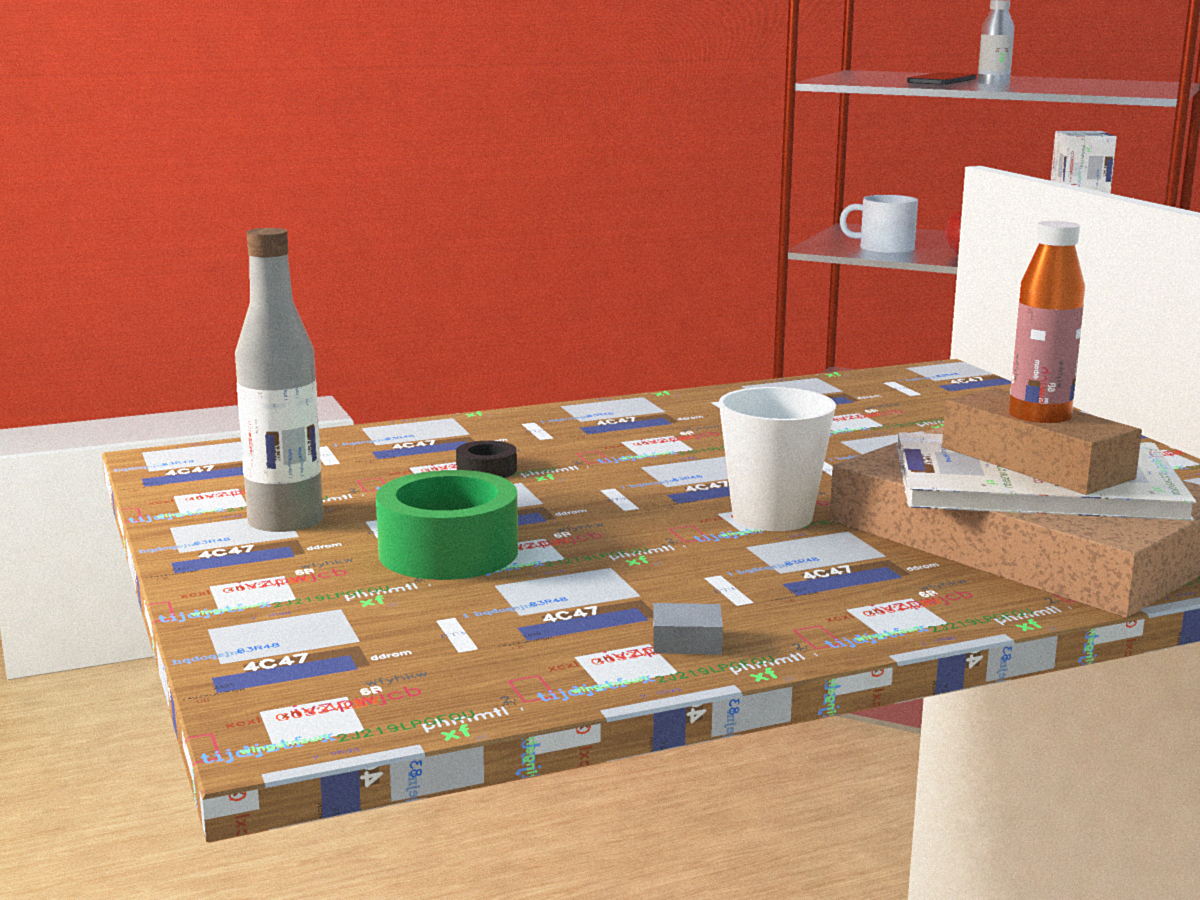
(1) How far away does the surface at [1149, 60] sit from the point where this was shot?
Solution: 3.98 m.
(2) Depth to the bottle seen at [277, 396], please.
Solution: 1.15 m.
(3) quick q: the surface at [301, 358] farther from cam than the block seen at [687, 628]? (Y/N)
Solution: Y.
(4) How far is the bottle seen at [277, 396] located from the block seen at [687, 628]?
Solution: 0.38 m.
